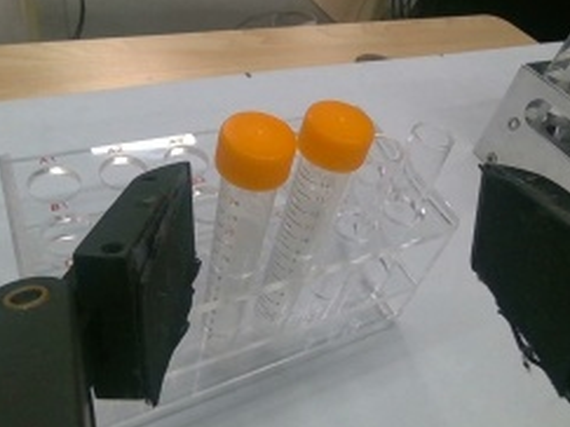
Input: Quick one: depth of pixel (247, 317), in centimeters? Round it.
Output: 19
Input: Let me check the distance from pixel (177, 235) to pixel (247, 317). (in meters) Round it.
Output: 0.11
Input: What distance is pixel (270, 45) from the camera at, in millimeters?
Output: 462
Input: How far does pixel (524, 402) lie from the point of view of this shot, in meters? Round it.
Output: 0.23
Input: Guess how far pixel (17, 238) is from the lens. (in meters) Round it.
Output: 0.15
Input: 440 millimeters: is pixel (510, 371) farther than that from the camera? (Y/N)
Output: N
